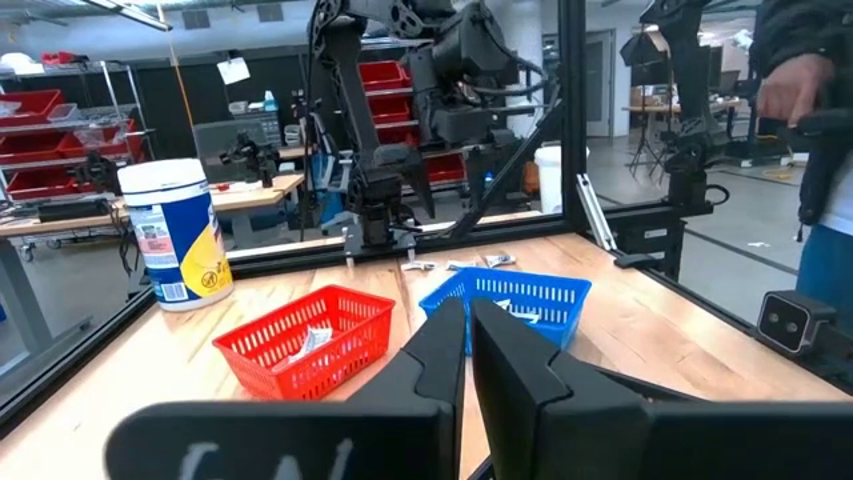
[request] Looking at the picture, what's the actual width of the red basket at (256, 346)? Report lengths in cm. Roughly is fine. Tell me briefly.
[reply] Measured across, the red basket at (256, 346) comes to 16 cm.
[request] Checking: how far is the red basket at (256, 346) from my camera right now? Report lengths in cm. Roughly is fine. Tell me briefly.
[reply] Measured from the camera, the red basket at (256, 346) is 44 cm away.
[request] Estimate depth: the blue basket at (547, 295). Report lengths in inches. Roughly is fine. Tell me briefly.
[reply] In this image, the depth of the blue basket at (547, 295) is roughly 19 in.
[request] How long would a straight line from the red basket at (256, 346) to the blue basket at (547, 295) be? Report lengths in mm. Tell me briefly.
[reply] Between the red basket at (256, 346) and the blue basket at (547, 295), the distance is 312 mm.
